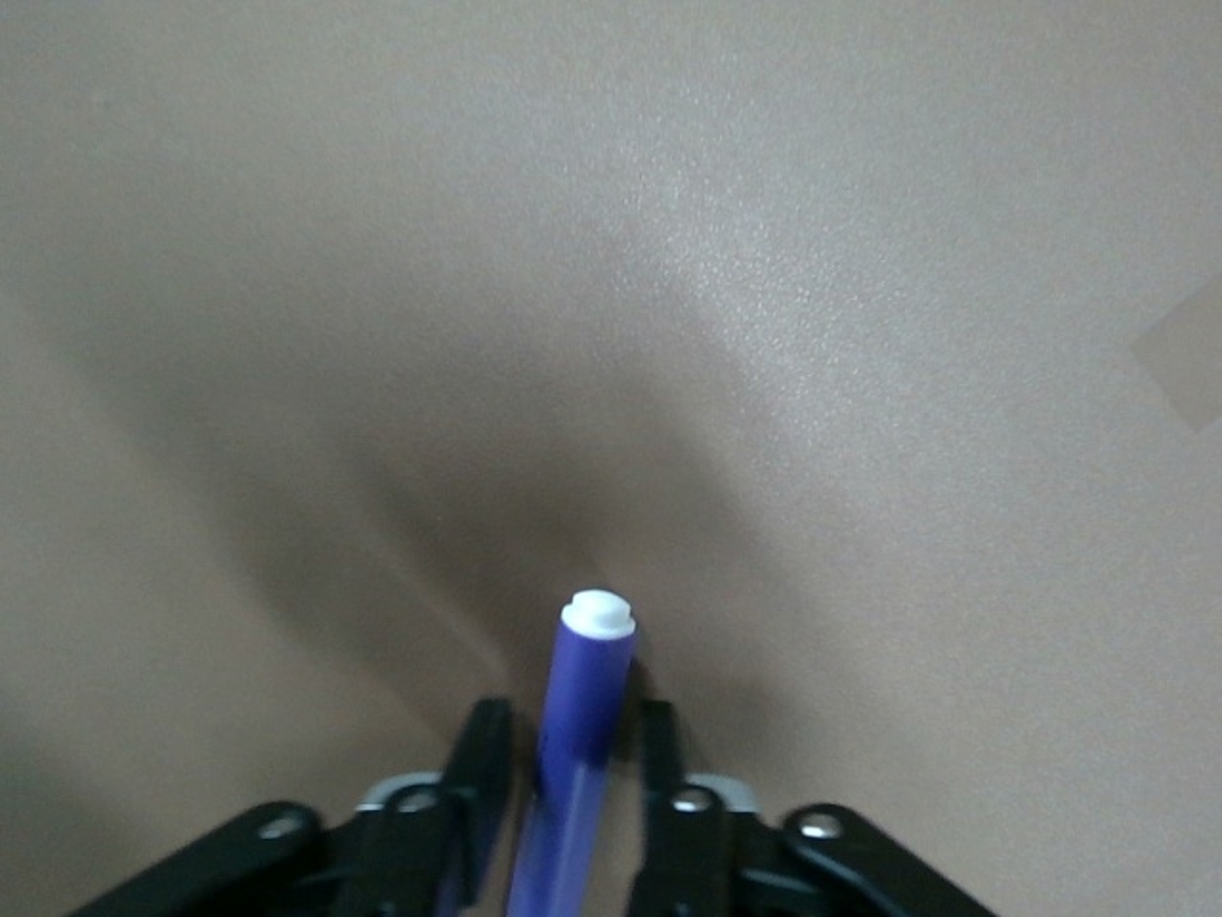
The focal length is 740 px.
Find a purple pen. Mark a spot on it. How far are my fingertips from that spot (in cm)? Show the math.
Where the fingertips would meet: pixel (570, 746), depth ~ 16.4 cm
Purple pen: pixel (592, 658), depth ~ 14.1 cm
Forward = object depth - fingertip depth = 14.1 - 16.4 = -2.3 cm
Right of the fingertips ~ 0.6 cm
Down from the fingertips ~ -2.6 cm
Distance = sqrt(forward**2 + right**2 + down**2) = sqrt((-2.3)**2 + 0.6**2 + (-2.6)**2) = 3.5 cm
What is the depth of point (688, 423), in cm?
14.6
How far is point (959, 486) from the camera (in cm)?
14.7
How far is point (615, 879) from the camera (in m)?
0.162
